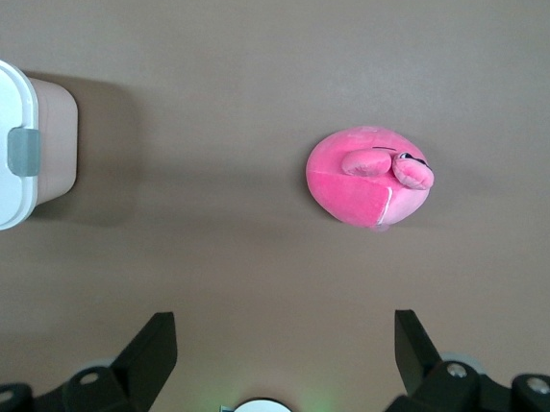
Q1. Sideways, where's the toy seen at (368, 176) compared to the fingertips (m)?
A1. 0.088 metres to the right.

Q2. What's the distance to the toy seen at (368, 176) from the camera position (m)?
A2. Approximately 0.473 metres.

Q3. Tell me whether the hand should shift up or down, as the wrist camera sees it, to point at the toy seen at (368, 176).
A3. Up.

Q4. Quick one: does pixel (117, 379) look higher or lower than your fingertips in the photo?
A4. Lower.

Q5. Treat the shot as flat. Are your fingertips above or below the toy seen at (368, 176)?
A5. Below.

